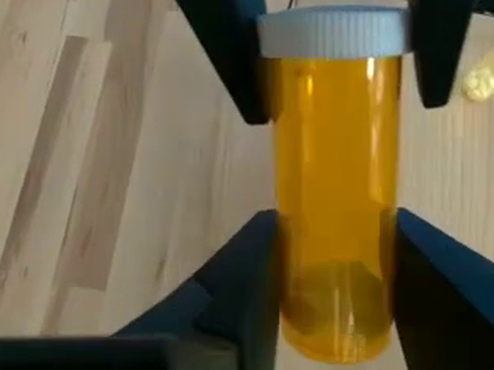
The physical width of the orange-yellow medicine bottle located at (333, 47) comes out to 2.2 centimetres.
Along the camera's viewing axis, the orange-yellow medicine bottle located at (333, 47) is 8.2 centimetres out.
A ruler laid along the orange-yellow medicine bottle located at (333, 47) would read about 6.4 centimetres.
